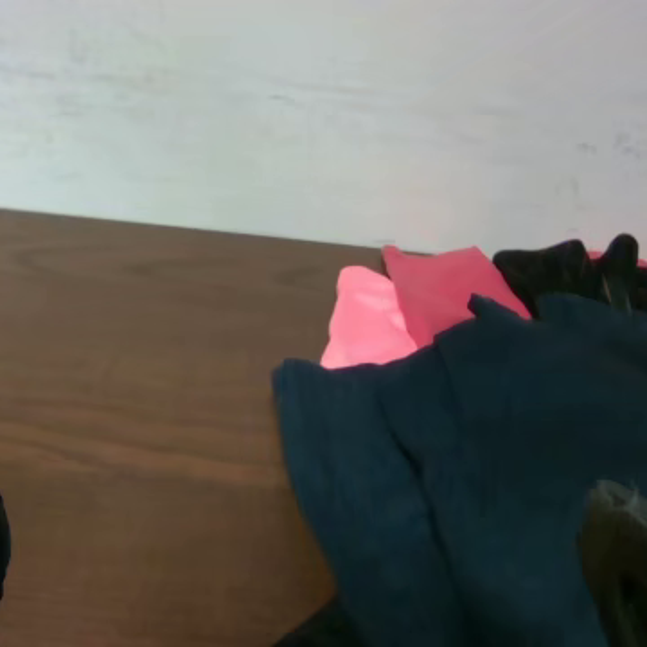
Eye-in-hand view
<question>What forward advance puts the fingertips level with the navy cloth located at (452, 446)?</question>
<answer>approximately 19.6 centimeters</answer>
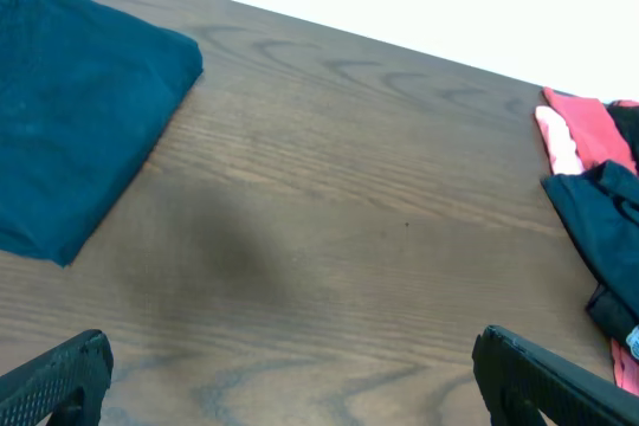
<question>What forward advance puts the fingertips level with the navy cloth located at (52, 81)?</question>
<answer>approximately 33.8 centimeters</answer>
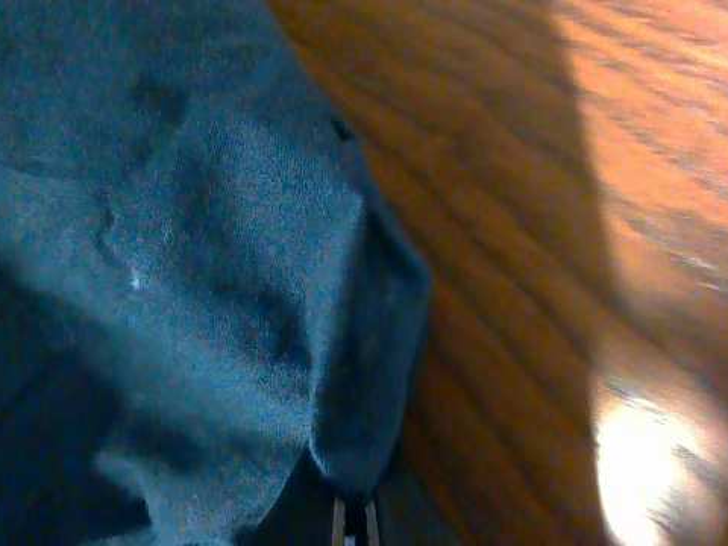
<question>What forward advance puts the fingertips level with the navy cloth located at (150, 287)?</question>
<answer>approximately 4.3 centimeters</answer>
